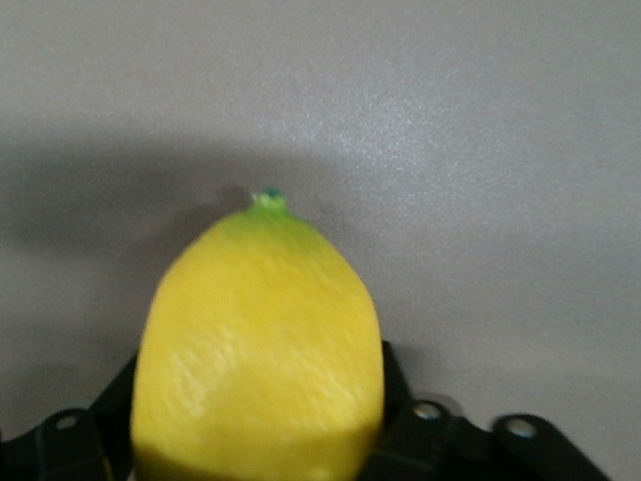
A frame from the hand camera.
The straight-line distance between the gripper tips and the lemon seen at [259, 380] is 3.0 inches.
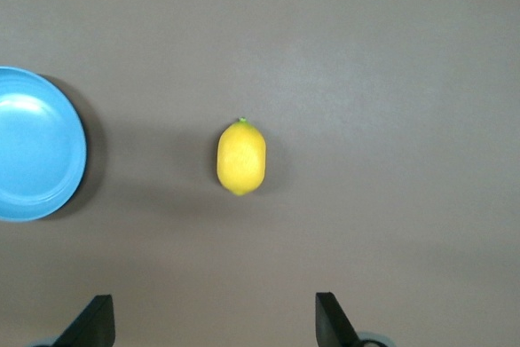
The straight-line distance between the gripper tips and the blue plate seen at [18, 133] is 16.3 inches.
